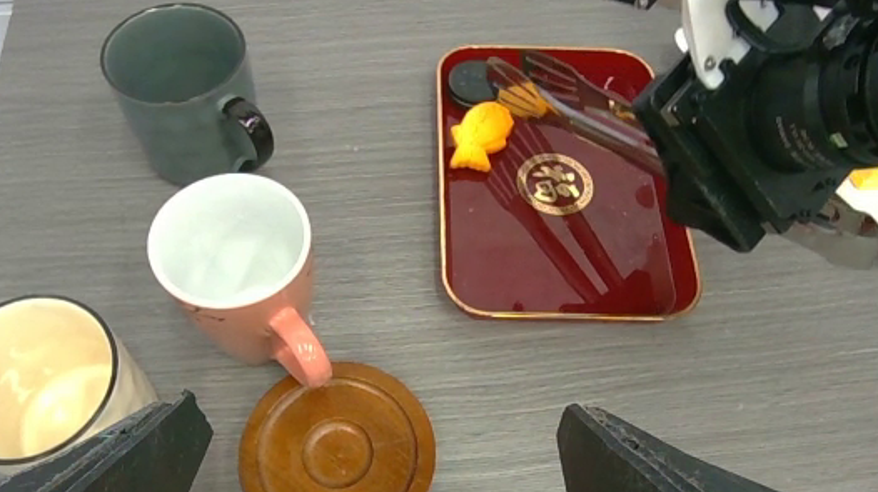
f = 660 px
Tapping the cream mug at (x=34, y=377) on its left edge sends it which way, toward the centre or away from the centre of the image? toward the centre
Would the cream mug at (x=34, y=377) be in the half of this photo touching the neighbouring image if the neighbour went on the right? no
If the dark mug at (x=176, y=60) were pushed farther away from the gripper in the camera view, which side of the gripper would it end up on, left or right? left
